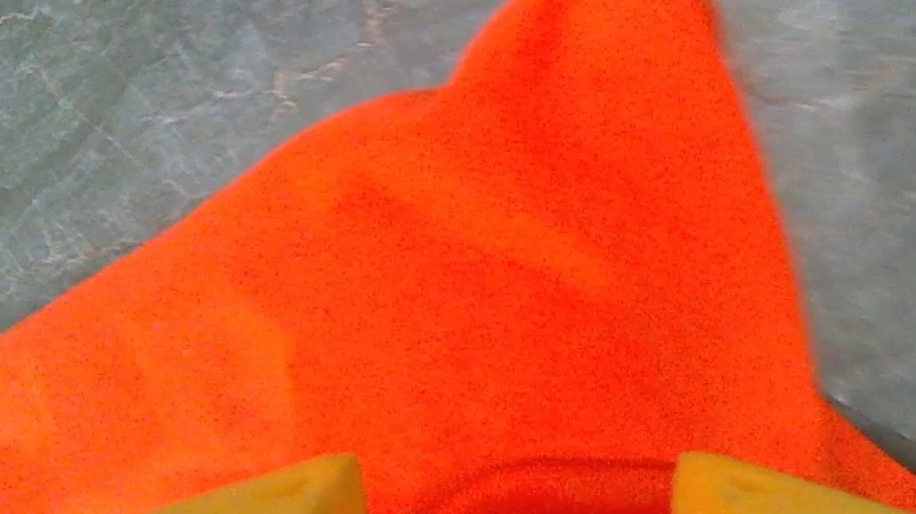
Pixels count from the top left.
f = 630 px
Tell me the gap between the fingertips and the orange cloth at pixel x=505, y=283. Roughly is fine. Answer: I'd put it at 7 cm.
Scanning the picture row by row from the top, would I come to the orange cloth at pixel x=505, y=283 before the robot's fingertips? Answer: Yes.
